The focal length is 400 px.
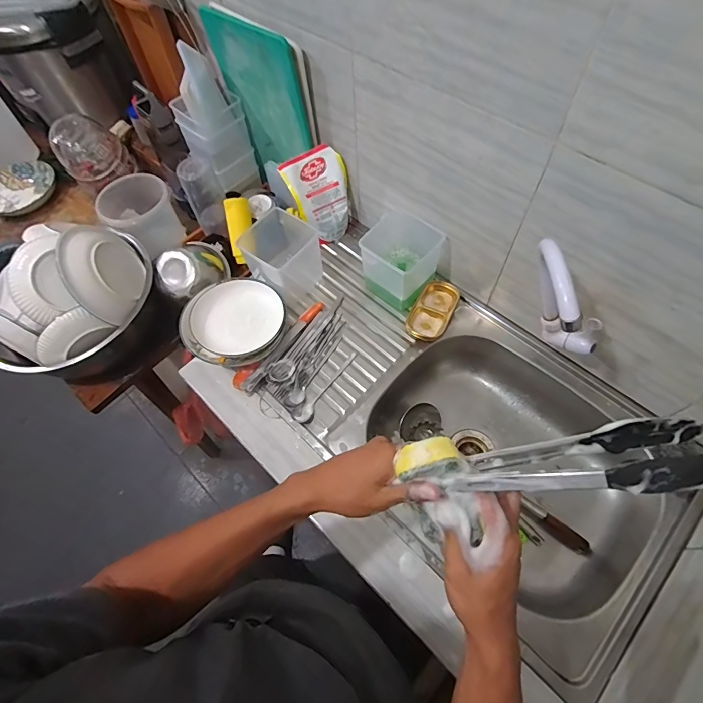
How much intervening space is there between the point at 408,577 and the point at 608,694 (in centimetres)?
30.5

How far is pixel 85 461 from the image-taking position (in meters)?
1.627

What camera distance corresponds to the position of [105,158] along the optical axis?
1.090 meters

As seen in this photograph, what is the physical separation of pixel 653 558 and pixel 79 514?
180.2cm

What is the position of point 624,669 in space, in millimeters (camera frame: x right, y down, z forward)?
(389, 454, 566)

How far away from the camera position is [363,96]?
736mm

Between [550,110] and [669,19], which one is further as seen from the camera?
[550,110]

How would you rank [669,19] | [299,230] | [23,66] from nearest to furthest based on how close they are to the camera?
[669,19] → [299,230] → [23,66]

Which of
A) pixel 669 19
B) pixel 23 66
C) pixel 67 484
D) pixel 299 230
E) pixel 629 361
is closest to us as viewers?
pixel 669 19

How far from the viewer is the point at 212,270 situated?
0.953m

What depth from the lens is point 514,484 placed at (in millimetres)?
360

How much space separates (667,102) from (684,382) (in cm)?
44.1

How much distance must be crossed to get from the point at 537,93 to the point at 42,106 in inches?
56.08

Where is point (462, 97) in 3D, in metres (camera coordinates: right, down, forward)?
(0.169, -0.387, 0.604)

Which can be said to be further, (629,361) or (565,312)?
(629,361)

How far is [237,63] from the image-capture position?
2.753 ft

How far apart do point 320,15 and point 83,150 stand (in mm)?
775

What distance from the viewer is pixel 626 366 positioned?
71.3cm

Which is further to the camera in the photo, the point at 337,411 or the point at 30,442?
the point at 30,442

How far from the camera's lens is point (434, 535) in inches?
16.49

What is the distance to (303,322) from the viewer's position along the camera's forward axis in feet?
2.924

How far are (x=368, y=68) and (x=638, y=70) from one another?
42.2 cm

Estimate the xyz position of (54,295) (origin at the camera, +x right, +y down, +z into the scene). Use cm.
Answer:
(-56.8, -10.7, 75.8)
